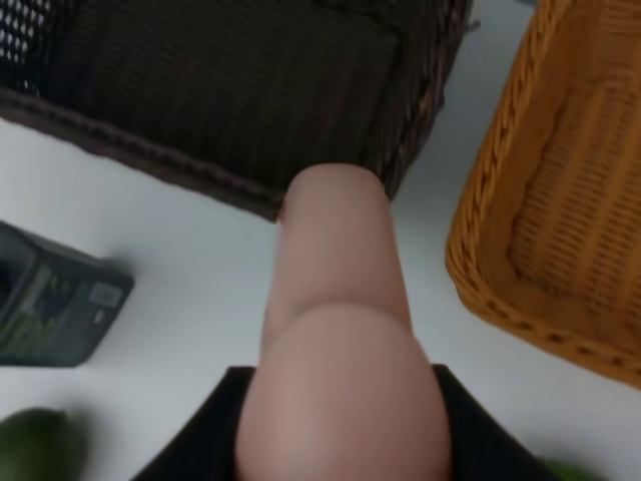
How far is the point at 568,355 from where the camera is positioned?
0.919 ft

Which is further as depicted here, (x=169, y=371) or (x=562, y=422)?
(x=169, y=371)

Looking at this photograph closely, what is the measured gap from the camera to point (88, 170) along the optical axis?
41.1 cm

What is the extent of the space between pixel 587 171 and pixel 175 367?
27.0 cm

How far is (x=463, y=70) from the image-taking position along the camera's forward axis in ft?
1.291

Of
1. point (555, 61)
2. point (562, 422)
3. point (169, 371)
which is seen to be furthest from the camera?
point (169, 371)

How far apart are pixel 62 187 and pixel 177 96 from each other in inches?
3.92

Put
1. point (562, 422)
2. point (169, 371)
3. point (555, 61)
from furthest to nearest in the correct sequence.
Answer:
1. point (169, 371)
2. point (555, 61)
3. point (562, 422)

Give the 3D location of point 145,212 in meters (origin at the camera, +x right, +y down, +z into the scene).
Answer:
(-0.115, -0.020, 0.399)

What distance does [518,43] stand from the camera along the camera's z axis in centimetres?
39.2

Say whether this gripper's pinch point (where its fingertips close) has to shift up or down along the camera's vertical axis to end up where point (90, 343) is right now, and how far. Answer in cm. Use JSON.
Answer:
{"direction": "down", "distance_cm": 2.9}

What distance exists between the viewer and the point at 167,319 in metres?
0.381

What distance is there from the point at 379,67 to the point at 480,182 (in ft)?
0.443

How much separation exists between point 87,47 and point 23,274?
0.202 meters

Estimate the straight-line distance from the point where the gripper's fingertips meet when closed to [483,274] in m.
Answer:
0.192

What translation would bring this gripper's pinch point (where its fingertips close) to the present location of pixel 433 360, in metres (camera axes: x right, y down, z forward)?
(0.061, 0.037, 0.232)

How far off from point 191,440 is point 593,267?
0.973 ft

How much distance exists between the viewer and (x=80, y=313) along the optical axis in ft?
1.115

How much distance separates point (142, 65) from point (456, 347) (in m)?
0.274

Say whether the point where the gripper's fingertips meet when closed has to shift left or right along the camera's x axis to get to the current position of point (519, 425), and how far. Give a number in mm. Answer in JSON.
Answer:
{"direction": "right", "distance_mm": 27}

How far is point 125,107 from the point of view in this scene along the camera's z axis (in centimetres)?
40.4

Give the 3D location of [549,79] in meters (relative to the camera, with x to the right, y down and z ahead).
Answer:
(0.123, -0.088, 0.327)

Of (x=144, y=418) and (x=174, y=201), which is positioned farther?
(x=174, y=201)

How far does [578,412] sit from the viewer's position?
13.24 inches

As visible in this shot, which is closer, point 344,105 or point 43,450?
point 43,450

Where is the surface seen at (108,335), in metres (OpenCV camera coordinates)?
(-0.133, 0.057, 0.383)

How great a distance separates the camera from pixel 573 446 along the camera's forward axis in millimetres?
87
